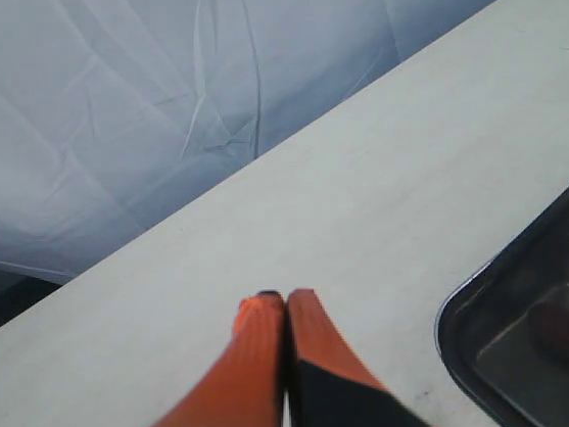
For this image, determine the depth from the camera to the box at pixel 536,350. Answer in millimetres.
338 millimetres
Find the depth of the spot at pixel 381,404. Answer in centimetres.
7.3 centimetres
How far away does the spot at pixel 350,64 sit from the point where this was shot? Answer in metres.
0.646 metres
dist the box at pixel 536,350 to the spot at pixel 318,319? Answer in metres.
0.294 metres
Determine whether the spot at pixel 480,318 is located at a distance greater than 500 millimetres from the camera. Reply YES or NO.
NO
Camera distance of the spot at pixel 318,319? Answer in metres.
0.101 metres
